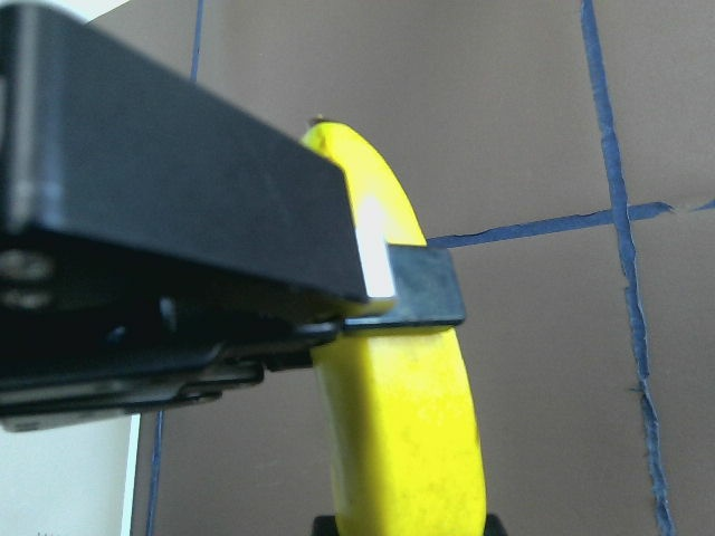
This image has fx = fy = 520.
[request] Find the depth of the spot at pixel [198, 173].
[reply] 6.3 centimeters
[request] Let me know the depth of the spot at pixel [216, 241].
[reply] 6.3 centimeters
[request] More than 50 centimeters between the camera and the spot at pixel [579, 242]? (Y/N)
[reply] N
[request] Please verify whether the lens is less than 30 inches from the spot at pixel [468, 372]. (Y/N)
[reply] Y
